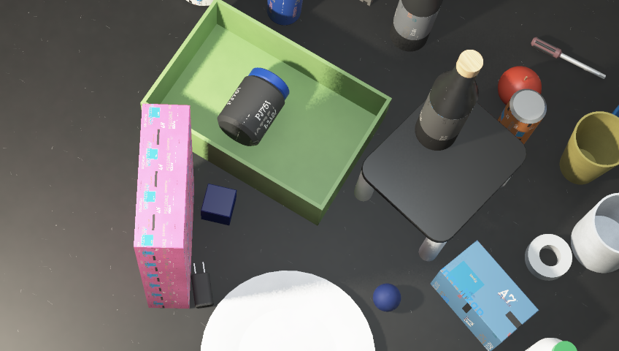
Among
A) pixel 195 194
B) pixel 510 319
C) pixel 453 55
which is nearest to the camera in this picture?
pixel 510 319

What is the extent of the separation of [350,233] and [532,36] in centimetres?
43.7

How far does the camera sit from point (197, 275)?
159.8cm

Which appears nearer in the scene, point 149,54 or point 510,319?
point 510,319

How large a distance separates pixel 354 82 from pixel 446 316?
0.36 m

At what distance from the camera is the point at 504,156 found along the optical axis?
1593mm

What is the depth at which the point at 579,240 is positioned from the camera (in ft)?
5.37

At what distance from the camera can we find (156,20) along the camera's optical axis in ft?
5.71

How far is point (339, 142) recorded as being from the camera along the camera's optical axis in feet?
5.56

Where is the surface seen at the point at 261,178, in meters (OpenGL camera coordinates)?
(-0.068, -0.005, -1.608)

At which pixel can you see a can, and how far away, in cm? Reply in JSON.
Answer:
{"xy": [523, 113], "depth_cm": 159.1}

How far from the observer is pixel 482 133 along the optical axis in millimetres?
1602

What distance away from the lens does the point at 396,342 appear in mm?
1606

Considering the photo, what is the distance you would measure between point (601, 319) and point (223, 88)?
649mm

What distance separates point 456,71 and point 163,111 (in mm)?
361

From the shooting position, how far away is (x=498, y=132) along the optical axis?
1604mm

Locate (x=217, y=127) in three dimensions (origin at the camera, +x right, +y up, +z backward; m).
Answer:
(-0.136, 0.071, -1.688)

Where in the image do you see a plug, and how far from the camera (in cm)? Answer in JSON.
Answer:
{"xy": [202, 289], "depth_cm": 159.3}
